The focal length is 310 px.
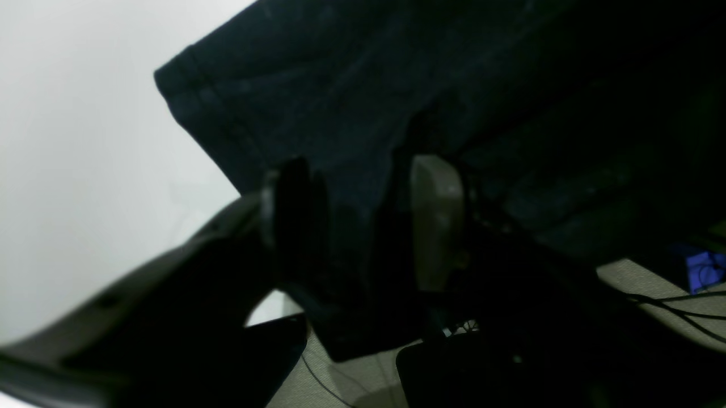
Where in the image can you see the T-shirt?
(340, 85)

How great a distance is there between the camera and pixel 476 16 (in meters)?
0.150
